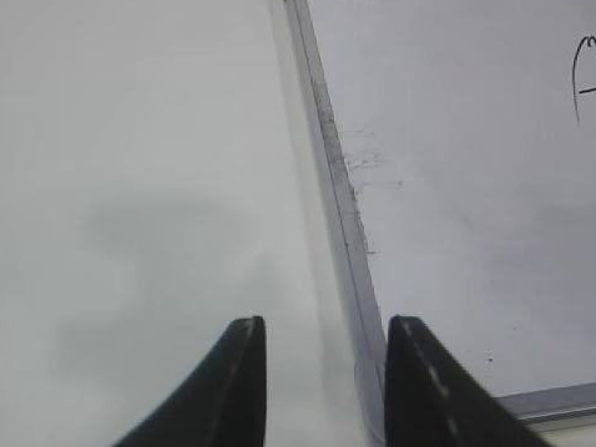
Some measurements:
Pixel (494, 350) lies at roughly 12.7 inches from the camera.
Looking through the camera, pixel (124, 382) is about 13.1 inches away.
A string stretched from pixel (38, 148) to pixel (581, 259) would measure 14.5 inches.
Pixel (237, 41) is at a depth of 19.9 inches.
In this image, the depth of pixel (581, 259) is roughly 13.8 inches.
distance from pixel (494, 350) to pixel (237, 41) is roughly 12.7 inches
